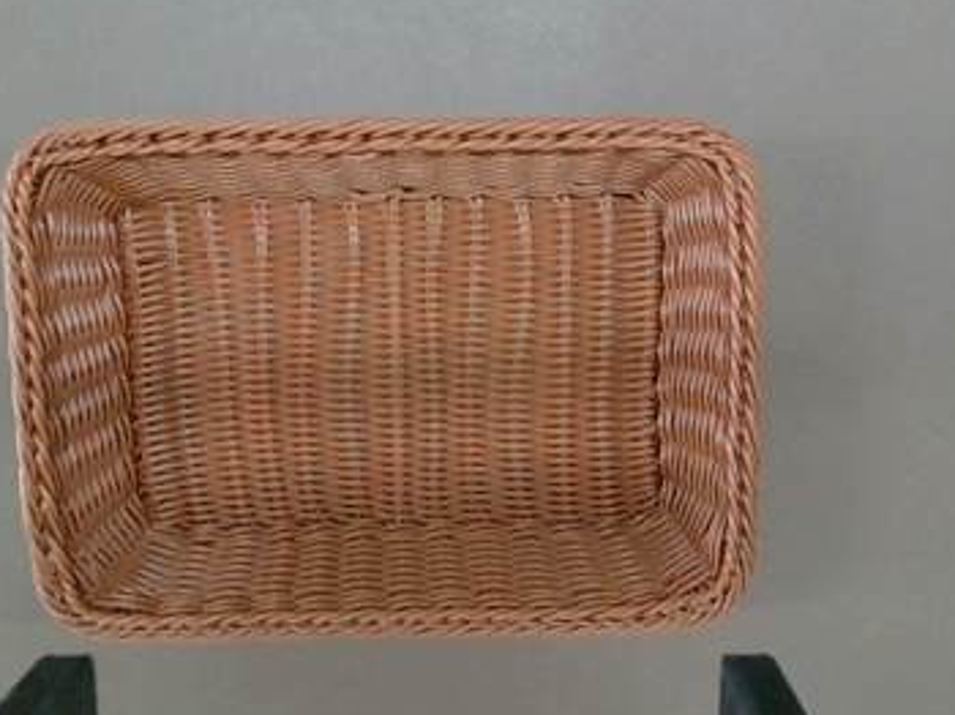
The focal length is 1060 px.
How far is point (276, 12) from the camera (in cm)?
52.3
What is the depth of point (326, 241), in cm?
53.3
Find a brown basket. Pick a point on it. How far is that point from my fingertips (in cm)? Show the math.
Where the fingertips would meet: at (411, 679), depth ≈ 16.4 cm
Brown basket: at (364, 377), depth ≈ 54.4 cm
Forward = object depth - fingertip depth = 54.4 - 16.4 = 38.0 cm
Right of the fingertips ≈ -4.8 cm
Down from the fingertips ≈ -1.2 cm
Straight-line distance = √(forward² + right² + down²) = √(38.0² + (-4.8)² + (-1.2)²) = 38.3 cm
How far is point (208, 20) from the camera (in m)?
0.52
